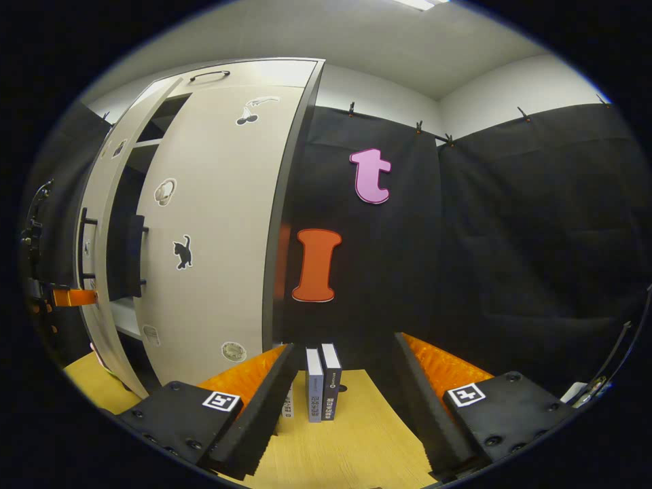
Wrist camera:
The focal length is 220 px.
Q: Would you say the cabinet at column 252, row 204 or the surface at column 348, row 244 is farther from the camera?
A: the surface at column 348, row 244
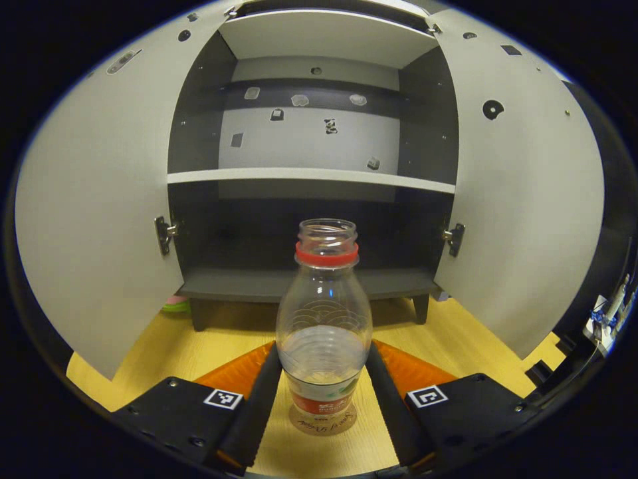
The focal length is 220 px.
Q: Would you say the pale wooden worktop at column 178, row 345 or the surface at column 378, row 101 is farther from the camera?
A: the surface at column 378, row 101
